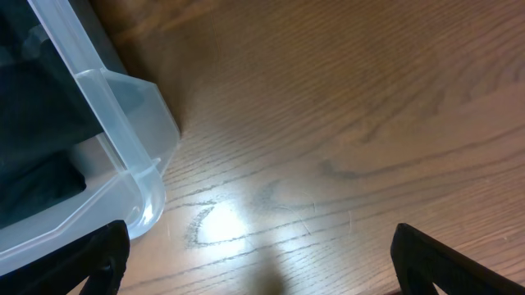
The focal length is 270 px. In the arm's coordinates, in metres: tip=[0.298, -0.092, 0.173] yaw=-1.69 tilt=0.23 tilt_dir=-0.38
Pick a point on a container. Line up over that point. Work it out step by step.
Container: pixel (125, 152)
Spot straight below the gripper: (249, 143)
Gap right in the picture ≈ -0.068 m
Gap up in the picture ≈ 0.021 m (as if seen from straight overhead; perspective puts the point's pixel below the landing spot)
Picture right, in the arm's axes = (cos(yaw), sin(yaw)) = (cos(-1.69), sin(-1.69)) = (-0.119, -0.993)
Picture up, in the arm's axes = (-sin(yaw), cos(yaw)) = (0.993, -0.119)
Move = gap right * picture right + gap up * picture up = -0.068 * (-0.119, -0.993) + 0.021 * (0.993, -0.119) = (0.029, 0.065) m
Target = tip + move = (0.298, -0.092) + (0.029, 0.065) = (0.327, -0.027) m
Distance to move = sqrt(0.029^2 + 0.065^2) = 0.071 m
Lined up before the move (within 0.02 m)? 0.071 >= 0.02, so no
